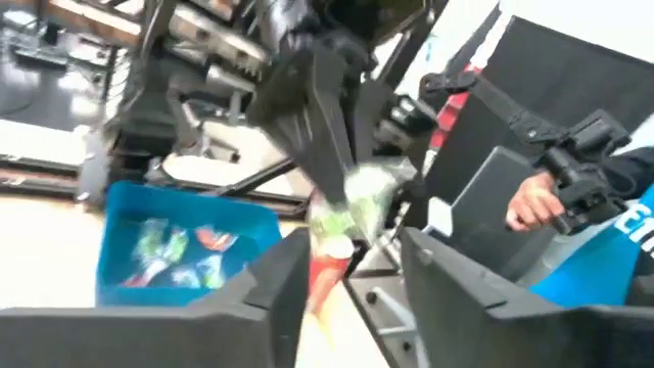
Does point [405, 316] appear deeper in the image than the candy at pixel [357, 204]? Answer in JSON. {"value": true}
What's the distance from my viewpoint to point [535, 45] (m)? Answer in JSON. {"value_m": 1.678}
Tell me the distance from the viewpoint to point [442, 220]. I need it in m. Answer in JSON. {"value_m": 1.340}
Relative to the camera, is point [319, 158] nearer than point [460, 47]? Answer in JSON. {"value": true}
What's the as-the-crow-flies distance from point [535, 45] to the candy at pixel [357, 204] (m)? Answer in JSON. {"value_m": 1.995}
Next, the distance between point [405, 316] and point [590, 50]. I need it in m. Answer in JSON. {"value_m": 1.712}
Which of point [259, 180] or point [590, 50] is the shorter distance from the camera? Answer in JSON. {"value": "point [259, 180]"}
